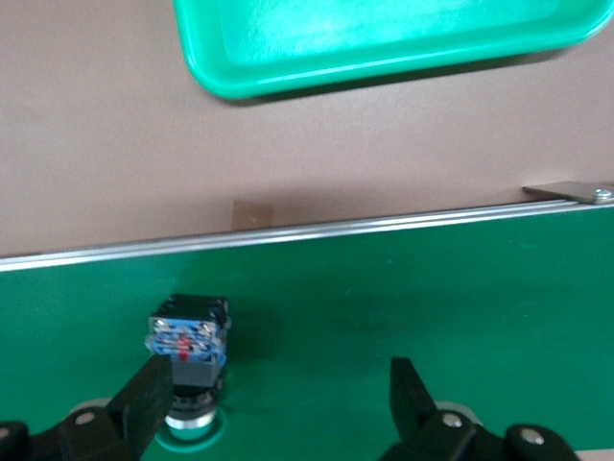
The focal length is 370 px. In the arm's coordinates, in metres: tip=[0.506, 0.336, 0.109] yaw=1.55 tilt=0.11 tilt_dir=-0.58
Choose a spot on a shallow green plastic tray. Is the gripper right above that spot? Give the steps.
Shallow green plastic tray: pixel (246, 47)
Spot straight below the gripper: (294, 320)
Offset right in the picture ≈ -0.033 m
Offset up in the picture ≈ 0.161 m
Picture right, in the arm's axes = (cos(yaw), sin(yaw)) = (cos(1.55), sin(1.55)) = (0.021, 1.000)
Picture up, in the arm's axes = (-sin(yaw), cos(yaw)) = (-1.000, 0.021)
Move = offset right × picture right + offset up × picture up = -0.033 × (0.021, 1.000) + 0.161 × (-1.000, 0.021) = (-0.162, -0.030) m
Target = tip + move = (0.506, 0.336) + (-0.162, -0.030) = (0.344, 0.306) m
Length of the move = √((-0.162)² + (-0.030)²) = 0.165 m
Lined up (within 0.02 m)? 0.165 ≥ 0.02, so no
